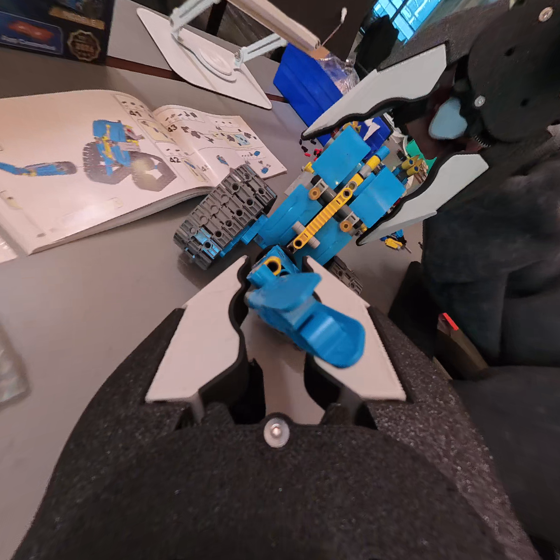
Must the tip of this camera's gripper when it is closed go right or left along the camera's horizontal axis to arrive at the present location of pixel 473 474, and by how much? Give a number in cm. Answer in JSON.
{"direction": "right", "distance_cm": 4.0}

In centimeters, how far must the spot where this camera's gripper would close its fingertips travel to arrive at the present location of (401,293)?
37.0

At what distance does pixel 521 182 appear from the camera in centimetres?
22.0

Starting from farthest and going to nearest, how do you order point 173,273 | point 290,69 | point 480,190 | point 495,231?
point 290,69
point 495,231
point 173,273
point 480,190

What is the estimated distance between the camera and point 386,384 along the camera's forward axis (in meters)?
0.065

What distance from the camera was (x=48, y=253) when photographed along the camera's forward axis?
170mm

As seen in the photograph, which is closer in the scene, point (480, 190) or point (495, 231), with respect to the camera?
point (480, 190)

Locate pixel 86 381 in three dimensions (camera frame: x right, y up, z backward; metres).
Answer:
(-0.124, -0.065, -0.151)

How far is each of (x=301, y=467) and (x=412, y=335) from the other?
1.290ft

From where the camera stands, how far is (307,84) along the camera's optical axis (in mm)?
548

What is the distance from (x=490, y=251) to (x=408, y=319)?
0.522 feet

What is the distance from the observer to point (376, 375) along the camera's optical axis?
0.068m

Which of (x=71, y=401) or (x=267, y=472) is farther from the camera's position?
(x=71, y=401)

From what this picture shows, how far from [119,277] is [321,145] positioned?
22.63 inches

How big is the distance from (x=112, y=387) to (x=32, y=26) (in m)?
0.361

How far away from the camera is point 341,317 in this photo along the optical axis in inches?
2.94

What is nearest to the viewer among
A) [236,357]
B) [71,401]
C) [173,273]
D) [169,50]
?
[236,357]

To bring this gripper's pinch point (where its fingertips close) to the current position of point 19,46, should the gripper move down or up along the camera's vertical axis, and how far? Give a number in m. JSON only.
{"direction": "up", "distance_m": 0.211}

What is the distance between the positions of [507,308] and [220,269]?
427 millimetres

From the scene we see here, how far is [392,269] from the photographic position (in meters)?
0.496

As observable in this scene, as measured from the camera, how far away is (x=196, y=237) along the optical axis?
0.192 metres

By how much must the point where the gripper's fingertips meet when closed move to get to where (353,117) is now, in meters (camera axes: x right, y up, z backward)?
(0.056, 0.107, -0.024)

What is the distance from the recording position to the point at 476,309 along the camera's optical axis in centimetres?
36.5

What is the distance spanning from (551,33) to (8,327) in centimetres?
36.1

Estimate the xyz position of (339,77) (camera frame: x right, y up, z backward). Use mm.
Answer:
(148, 499, -580)

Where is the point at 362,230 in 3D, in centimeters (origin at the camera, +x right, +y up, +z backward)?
(6.5, 3.9, -18.5)

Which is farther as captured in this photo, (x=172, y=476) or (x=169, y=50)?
(x=169, y=50)
